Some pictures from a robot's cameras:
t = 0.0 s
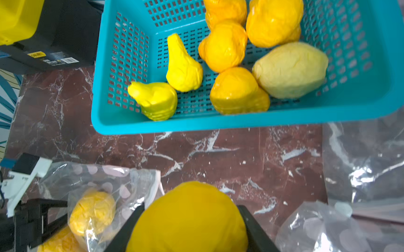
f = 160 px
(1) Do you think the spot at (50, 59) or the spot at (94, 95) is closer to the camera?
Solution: The spot at (94, 95)
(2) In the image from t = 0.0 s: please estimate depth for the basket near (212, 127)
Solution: 17.9 cm
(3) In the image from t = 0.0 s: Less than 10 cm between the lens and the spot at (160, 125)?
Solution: Nope
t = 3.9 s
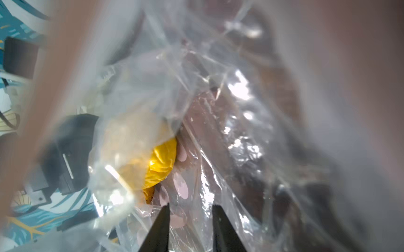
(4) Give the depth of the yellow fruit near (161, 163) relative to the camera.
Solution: 13.2 cm
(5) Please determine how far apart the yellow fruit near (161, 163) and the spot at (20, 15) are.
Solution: 63.7 cm
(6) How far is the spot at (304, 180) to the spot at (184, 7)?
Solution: 11.8 cm
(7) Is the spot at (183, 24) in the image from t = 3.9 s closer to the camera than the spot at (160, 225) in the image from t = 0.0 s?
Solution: Nope
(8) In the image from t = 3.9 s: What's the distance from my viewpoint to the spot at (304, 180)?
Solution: 7.0 cm
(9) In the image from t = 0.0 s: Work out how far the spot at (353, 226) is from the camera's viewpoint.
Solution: 21.9 cm
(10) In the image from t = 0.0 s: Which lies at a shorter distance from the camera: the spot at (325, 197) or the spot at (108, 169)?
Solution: The spot at (325, 197)
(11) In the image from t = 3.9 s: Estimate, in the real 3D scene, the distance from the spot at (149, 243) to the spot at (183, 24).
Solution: 12.2 cm
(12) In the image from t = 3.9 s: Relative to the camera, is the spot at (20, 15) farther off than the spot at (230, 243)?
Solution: Yep
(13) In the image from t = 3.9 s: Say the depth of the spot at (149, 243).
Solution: 6.6 cm
